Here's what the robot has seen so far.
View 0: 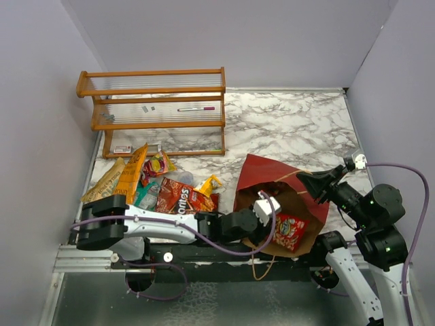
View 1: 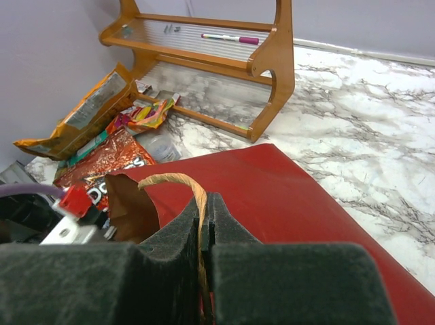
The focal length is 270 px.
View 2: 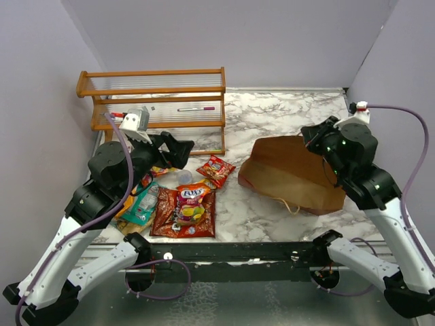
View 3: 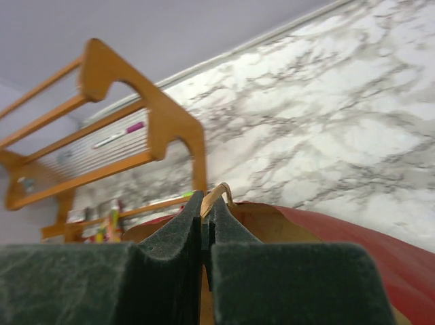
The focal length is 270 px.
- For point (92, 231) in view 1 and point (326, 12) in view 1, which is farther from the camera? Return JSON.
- {"value": "point (326, 12) in view 1"}
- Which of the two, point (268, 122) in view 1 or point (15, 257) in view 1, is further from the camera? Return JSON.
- {"value": "point (268, 122) in view 1"}
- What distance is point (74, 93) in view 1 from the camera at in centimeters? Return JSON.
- {"value_cm": 78.5}
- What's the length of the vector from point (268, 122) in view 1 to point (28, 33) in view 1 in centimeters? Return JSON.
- {"value_cm": 62.2}
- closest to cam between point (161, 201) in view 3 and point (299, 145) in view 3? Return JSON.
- {"value": "point (299, 145) in view 3"}
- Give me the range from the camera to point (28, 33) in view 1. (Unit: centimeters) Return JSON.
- {"value_cm": 64.9}
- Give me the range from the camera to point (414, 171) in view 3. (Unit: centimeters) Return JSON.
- {"value_cm": 39.0}
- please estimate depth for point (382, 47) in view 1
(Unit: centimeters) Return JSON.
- {"value_cm": 64.3}
